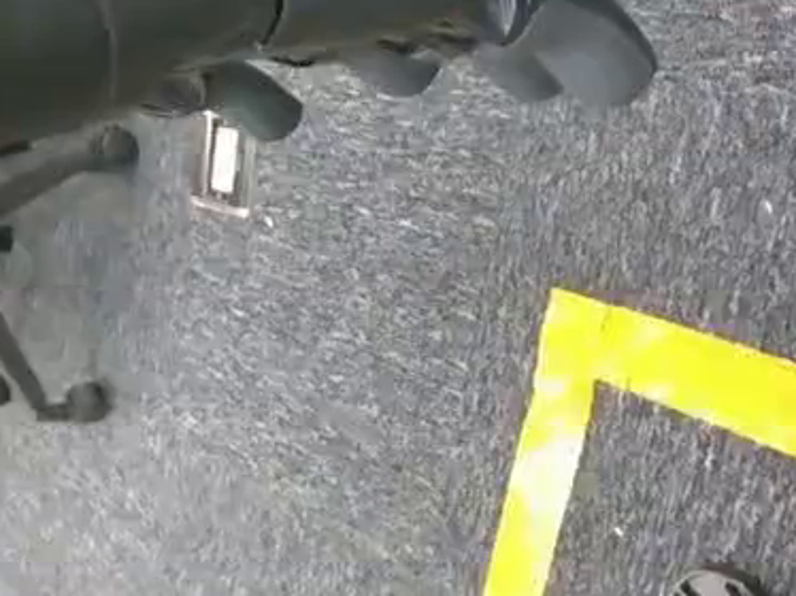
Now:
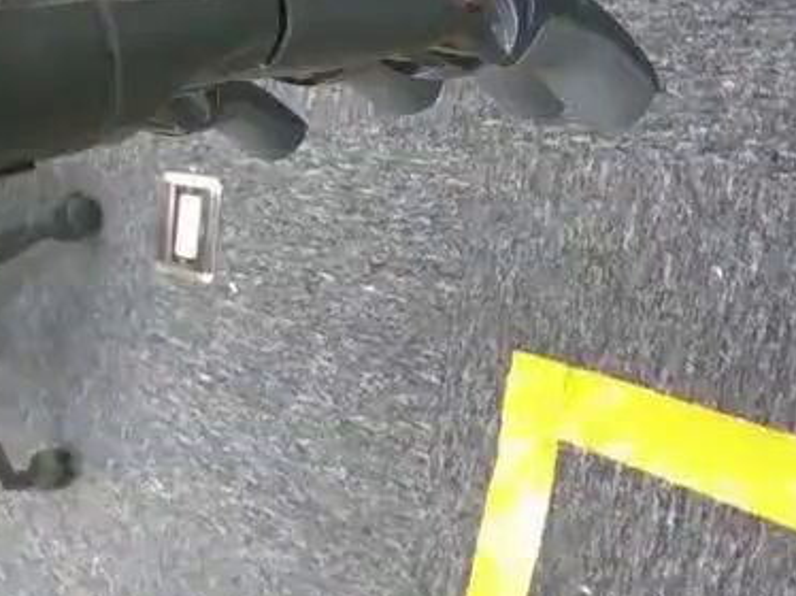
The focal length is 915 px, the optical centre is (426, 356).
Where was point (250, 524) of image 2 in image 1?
[280, 460]
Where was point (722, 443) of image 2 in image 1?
[765, 385]
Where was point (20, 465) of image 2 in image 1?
[56, 398]
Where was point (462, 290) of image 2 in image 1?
[501, 225]
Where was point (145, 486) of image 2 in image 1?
[179, 421]
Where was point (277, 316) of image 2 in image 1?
[312, 251]
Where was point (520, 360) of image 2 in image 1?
[558, 297]
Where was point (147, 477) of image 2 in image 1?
[181, 413]
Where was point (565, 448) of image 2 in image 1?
[601, 387]
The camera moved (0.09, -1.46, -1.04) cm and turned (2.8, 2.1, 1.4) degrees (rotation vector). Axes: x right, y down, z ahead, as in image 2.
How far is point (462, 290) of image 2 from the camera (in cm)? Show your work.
Same point in image 1: (501, 225)
Lens distortion: small
Corrected for the turn = (501, 225) rotated by (-2.8, -2.1, -1.4) degrees = (464, 269)
Parallax in y = 269 − 290 = -21 px
Pixels from centre = 269 − 356 = -87 px
Depth = (focal length × move down − pixels from centre × move ahead) / parallax = (915 × (-1.46) − (-87) × (-1.04)) / (-21) = (-1335.9 − 90.48) / (-21) = -1426.38 / (-21) = 67.9 cm
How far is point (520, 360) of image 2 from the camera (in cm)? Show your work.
Same point in image 1: (558, 297)
Lens distortion: small
Corrected for the turn = (558, 297) rotated by (-2.8, -2.1, -1.4) degrees = (523, 339)
Parallax in y = 339 − 360 = -21 px
Pixels from centre = 339 − 356 = -17 px
Depth = (focal length × move down − pixels from centre × move ahead) / parallax = (915 × (-1.46) − (-17) × (-1.04)) / (-21) = (-1335.9 − 17.68) / (-21) = -1353.58 / (-21) = 64.5 cm
